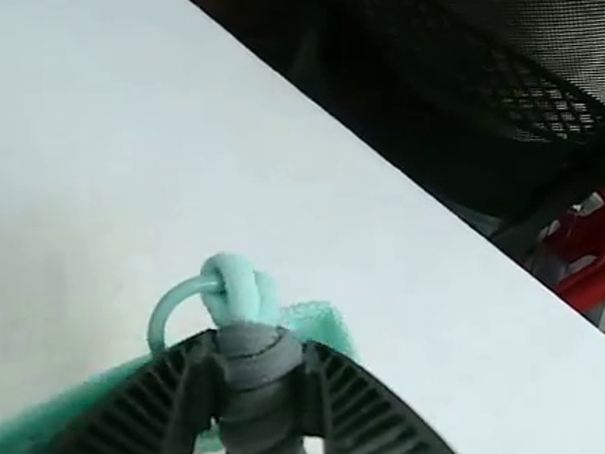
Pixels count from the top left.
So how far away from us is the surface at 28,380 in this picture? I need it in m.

approx. 0.318 meters

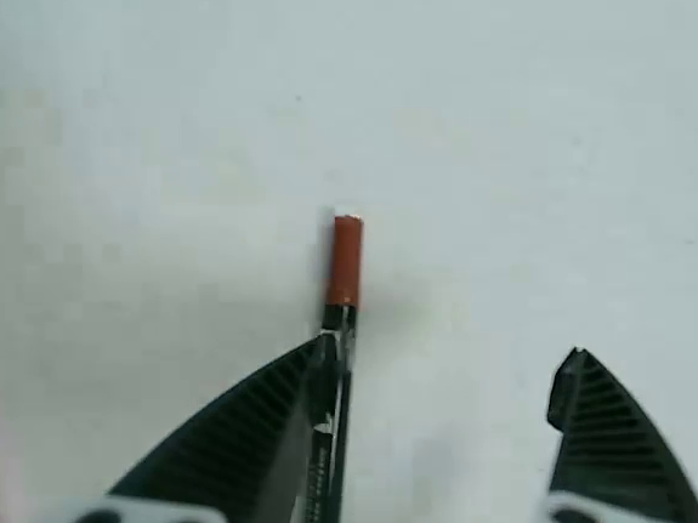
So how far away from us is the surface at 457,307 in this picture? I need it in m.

approx. 0.181 meters

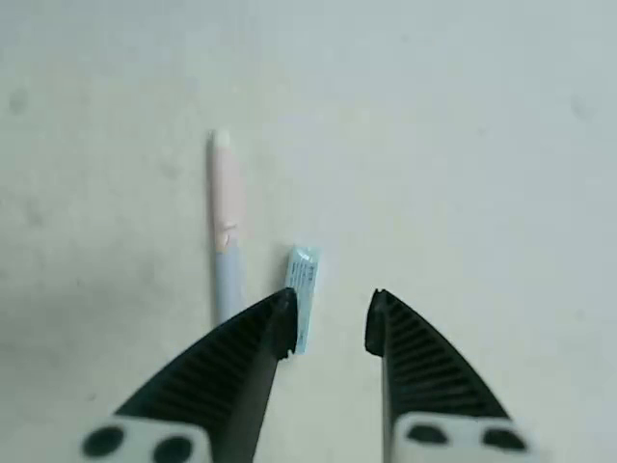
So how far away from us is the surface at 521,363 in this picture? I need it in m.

approx. 0.279 meters

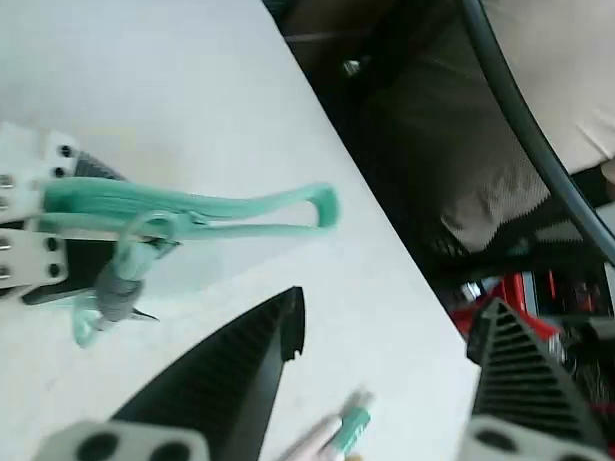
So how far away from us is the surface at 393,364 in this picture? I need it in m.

approx. 0.488 meters

